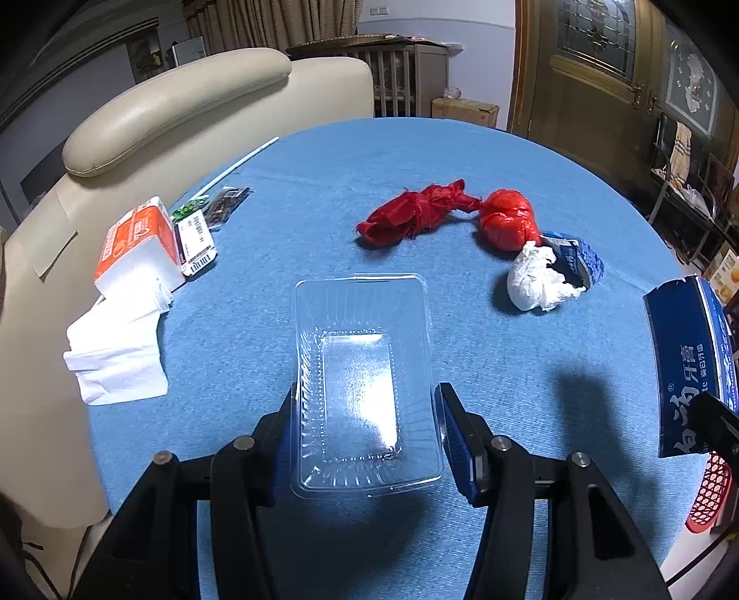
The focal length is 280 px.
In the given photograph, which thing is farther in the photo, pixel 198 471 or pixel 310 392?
pixel 310 392

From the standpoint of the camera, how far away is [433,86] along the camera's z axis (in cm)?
155.2

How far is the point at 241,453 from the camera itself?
69mm

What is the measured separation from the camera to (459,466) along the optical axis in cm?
7.8

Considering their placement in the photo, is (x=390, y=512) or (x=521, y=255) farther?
(x=521, y=255)

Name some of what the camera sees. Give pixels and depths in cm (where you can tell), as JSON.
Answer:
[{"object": "beige chair", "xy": [176, 106]}, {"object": "torn blue wrapper", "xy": [580, 261], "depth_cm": 20.2}, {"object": "blue table", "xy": [324, 185], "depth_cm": 34.9}, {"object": "white straw", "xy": [240, 162], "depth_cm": 44.6}, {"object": "orange tissue pack", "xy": [136, 240], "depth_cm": 19.8}, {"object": "white paper wad", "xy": [536, 279], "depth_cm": 18.4}]

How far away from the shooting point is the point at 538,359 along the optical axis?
0.597ft

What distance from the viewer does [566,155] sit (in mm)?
1697

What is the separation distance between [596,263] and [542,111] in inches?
95.02

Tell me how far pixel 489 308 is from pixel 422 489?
0.14 m

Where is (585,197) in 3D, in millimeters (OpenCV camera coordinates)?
(351, -194, 327)

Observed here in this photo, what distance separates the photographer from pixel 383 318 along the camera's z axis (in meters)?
0.15

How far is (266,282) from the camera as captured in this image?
247mm

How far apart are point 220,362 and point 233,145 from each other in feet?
1.62

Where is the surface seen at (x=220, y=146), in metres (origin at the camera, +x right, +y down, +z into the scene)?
(-0.294, -0.341, 0.434)

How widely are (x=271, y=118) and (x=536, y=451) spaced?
2.347ft

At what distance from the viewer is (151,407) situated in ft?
0.58

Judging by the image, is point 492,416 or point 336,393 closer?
point 336,393
